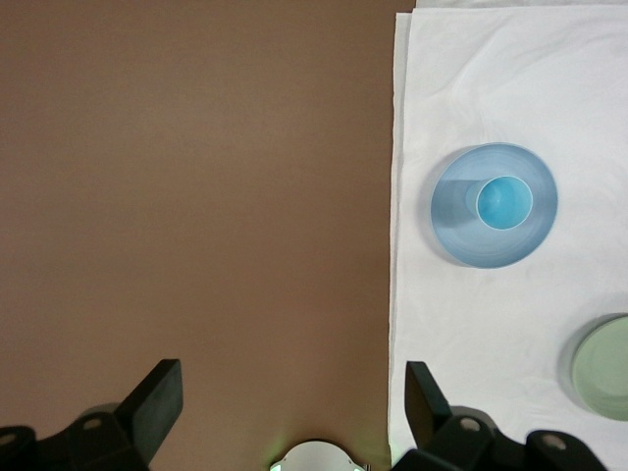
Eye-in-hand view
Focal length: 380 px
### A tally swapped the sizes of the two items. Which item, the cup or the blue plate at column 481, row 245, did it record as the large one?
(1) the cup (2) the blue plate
1

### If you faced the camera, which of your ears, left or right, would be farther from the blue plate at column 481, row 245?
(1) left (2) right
2

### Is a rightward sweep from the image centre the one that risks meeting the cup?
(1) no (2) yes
2

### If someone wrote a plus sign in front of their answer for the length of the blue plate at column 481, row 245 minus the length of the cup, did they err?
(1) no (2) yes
1

